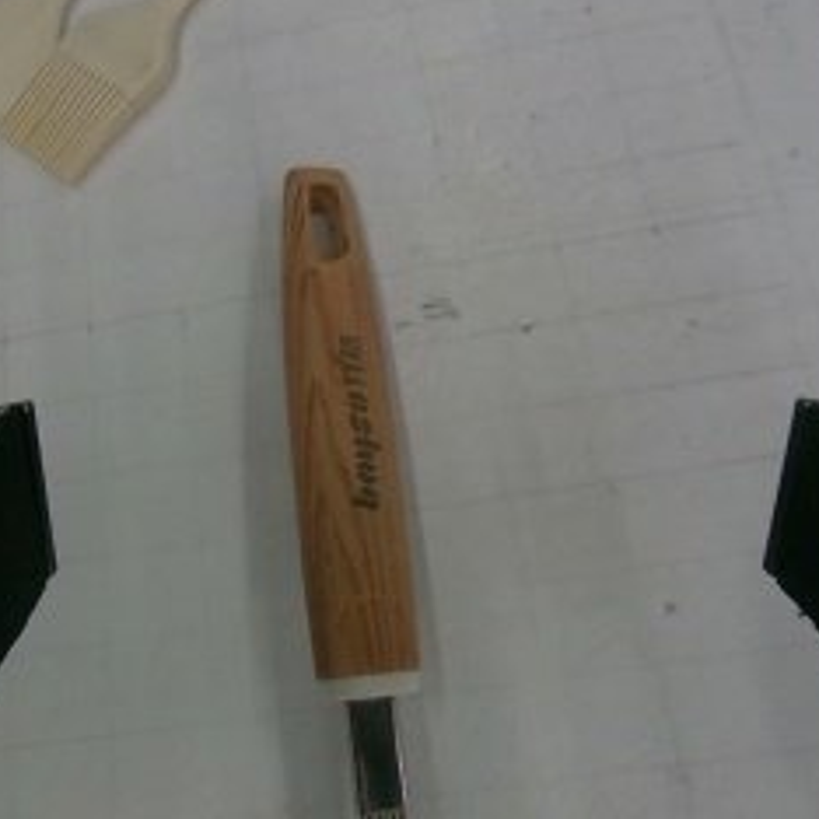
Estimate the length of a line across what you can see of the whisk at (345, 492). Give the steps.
Actual size ≈ 2.2 cm
Edge pixels: (299, 497), (403, 488)
Size in pixels = sqrt((403 - 299)^2 + (497 - 488)^2) = 104 px
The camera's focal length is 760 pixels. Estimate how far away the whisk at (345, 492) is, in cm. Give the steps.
Depth = focal length * actual size / size in pixels = 760 * 2.2 / 104 = 16.1 cm
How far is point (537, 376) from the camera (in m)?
0.18
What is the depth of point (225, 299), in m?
0.19
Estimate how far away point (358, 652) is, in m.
0.14
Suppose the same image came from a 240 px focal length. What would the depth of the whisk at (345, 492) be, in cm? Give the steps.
Depth = focal length * actual size / size in pixels = 240 * 2.2 / 104 = 5.1 cm
